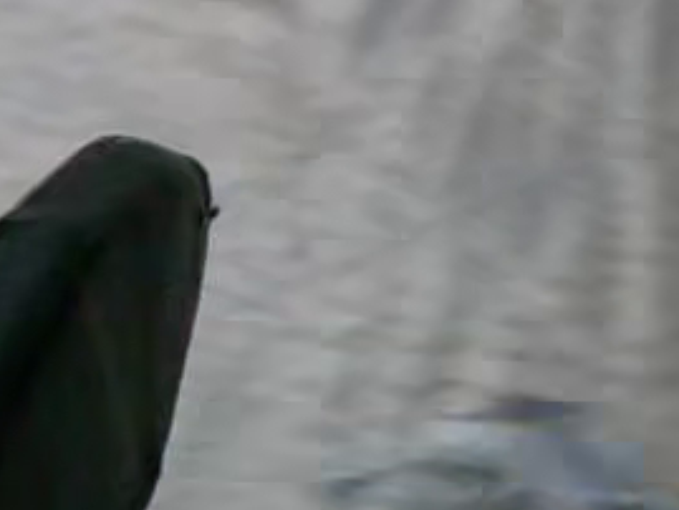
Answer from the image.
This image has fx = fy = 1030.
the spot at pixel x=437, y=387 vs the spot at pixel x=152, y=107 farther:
The spot at pixel x=152, y=107
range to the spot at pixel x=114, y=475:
3 inches
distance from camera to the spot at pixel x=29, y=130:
17 inches
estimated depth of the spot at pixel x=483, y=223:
15 inches
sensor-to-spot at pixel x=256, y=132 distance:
17 inches
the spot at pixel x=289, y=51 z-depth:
19 inches
